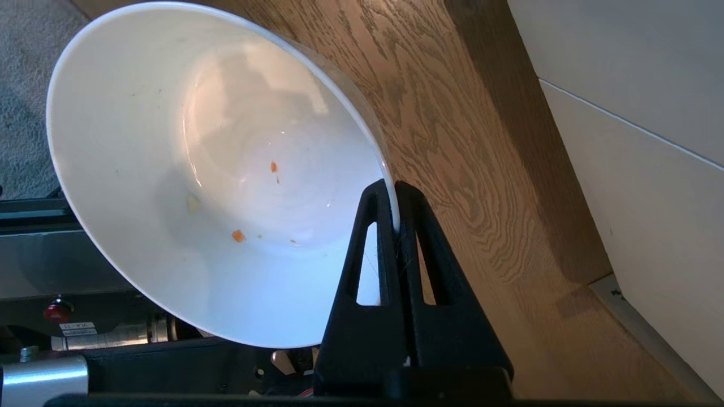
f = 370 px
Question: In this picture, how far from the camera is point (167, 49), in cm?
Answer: 13.8 centimeters.

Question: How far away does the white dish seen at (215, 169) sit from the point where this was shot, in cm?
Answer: 19.0 centimeters.

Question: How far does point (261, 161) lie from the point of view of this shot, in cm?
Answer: 18.6 centimeters.

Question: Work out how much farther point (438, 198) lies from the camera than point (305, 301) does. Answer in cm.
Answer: 55.6 centimeters.

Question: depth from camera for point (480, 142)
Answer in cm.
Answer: 68.9 centimeters.

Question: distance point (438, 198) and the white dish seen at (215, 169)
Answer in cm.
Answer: 60.0 centimeters.

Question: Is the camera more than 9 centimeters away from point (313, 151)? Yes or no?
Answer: Yes.

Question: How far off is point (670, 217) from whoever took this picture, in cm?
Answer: 39.8 centimeters.

